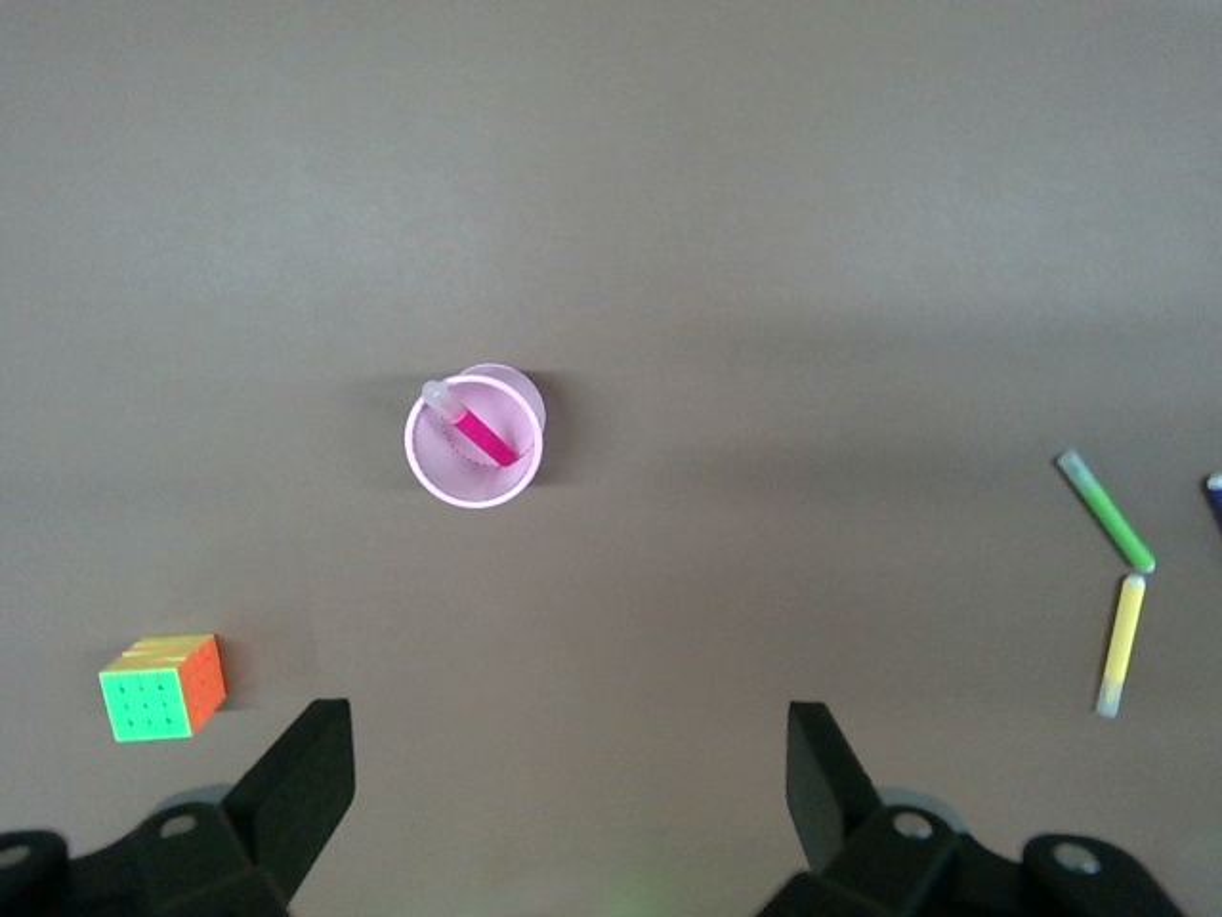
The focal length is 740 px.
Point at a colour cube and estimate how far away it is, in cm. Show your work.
Position in the image: (165, 684)
Edges: (155, 636), (170, 740)
Size in pixels = √((170 - 155)² + (740 - 636)²) = 105 px
True size ≈ 8.6 cm
Distance from the camera = focal length × true size / size in pixels = 740 × 8.6 / 105 = 60.6 cm
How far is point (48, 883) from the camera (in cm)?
9.8
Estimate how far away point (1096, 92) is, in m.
0.539
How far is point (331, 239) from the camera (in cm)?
54.5
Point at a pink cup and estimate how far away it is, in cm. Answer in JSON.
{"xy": [443, 480], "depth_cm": 52.1}
